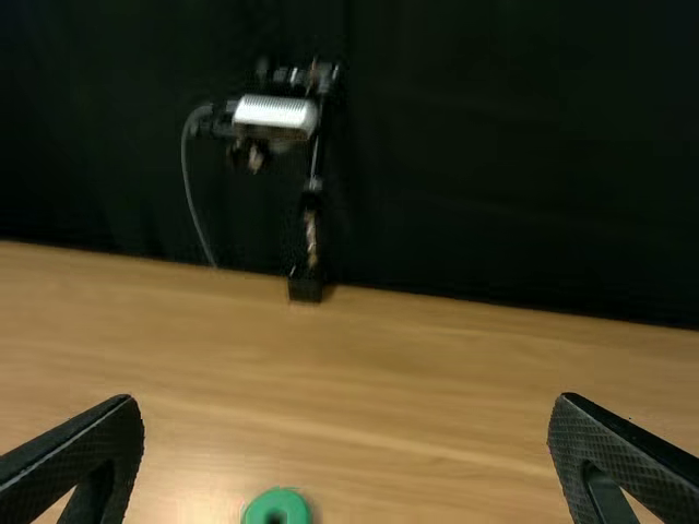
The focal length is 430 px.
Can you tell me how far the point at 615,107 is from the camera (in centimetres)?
51.7

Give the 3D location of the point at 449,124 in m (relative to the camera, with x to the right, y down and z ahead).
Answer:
(0.147, -0.192, 0.582)

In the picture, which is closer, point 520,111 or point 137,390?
point 137,390

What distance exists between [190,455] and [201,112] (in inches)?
13.77

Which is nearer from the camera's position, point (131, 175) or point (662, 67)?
point (662, 67)

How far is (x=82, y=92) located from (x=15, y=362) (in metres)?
0.43

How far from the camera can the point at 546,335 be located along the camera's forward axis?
1.733ft

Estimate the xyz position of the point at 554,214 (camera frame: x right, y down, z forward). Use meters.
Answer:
(0.304, -0.071, 0.605)

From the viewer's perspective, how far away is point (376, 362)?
499 millimetres

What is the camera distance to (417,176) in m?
0.63

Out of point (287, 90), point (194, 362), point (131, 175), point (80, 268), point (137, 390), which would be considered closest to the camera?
point (137, 390)

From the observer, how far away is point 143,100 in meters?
0.65

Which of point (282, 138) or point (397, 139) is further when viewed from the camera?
point (397, 139)

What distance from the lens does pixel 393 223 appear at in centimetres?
68.2

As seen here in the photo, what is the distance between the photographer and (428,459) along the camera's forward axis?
0.40 m

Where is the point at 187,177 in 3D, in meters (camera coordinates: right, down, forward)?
(-0.258, -0.145, 0.705)

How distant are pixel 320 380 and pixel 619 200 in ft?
1.53

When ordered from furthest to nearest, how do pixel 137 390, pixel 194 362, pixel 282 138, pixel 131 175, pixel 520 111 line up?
pixel 131 175, pixel 520 111, pixel 194 362, pixel 137 390, pixel 282 138

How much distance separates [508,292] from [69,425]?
0.69m

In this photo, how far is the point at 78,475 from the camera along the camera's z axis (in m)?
0.07

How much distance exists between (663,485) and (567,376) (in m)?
0.47

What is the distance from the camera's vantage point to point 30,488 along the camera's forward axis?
0.06 m

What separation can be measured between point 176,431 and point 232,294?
22.3 cm
